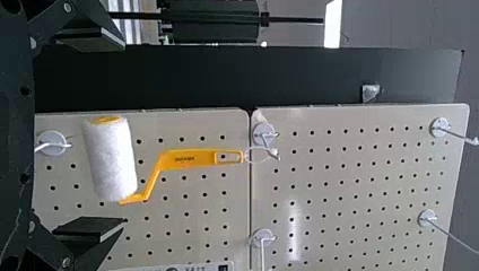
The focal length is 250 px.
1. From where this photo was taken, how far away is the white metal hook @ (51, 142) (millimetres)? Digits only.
310
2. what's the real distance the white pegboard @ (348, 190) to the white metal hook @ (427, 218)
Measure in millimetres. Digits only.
183
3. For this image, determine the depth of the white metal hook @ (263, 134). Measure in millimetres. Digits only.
364
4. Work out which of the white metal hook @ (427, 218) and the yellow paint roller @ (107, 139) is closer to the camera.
yellow paint roller
